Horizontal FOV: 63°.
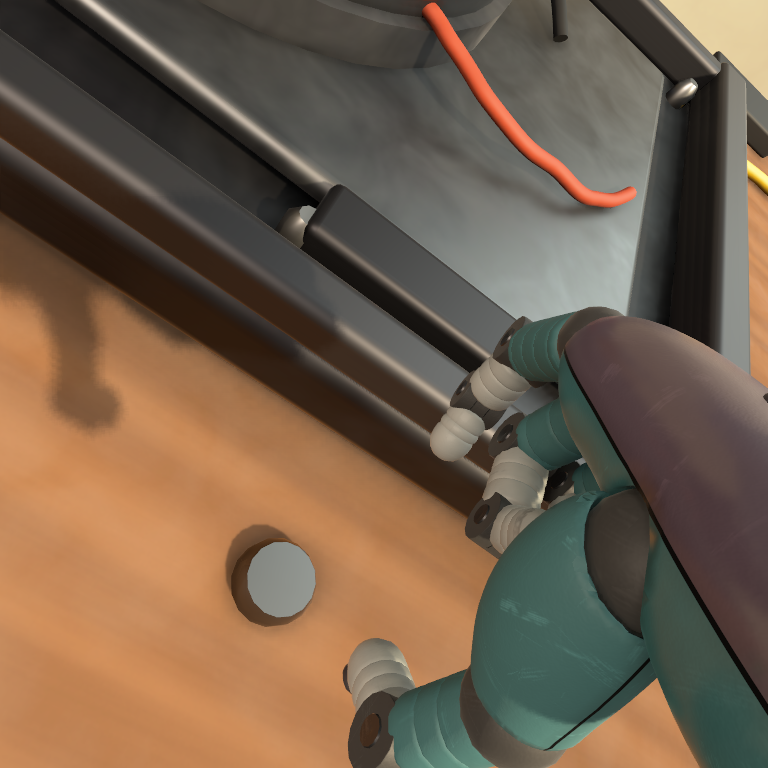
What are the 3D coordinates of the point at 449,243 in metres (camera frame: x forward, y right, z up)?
(0.348, 0.036, 0.078)

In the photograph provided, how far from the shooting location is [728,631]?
0.234ft

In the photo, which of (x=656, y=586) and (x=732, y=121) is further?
(x=732, y=121)

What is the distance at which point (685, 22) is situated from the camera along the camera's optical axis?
2002 mm

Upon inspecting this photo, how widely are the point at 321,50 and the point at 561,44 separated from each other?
0.270 metres

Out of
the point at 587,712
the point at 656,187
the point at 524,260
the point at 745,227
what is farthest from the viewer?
the point at 656,187

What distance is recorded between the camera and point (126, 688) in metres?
0.254

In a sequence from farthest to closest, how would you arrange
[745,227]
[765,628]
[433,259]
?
[745,227]
[433,259]
[765,628]

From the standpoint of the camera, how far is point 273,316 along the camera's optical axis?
28.0cm

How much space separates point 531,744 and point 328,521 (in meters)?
0.226

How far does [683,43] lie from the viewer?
645mm

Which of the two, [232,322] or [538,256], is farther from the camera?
[538,256]

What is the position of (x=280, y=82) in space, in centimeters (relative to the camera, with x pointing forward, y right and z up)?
(32.8, -5.4, 15.8)

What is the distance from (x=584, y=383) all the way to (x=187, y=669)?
22.9 centimetres

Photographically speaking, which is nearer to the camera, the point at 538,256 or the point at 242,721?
the point at 242,721

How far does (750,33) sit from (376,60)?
2171mm

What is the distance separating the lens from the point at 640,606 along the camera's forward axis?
0.088 metres

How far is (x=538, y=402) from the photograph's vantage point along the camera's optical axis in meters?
0.367

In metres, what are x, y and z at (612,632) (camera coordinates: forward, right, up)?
(0.091, 0.033, -0.036)

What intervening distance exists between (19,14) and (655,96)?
528 mm

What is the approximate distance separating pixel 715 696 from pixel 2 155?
30.7 cm

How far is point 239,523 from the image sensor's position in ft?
0.996

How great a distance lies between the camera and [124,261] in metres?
0.287
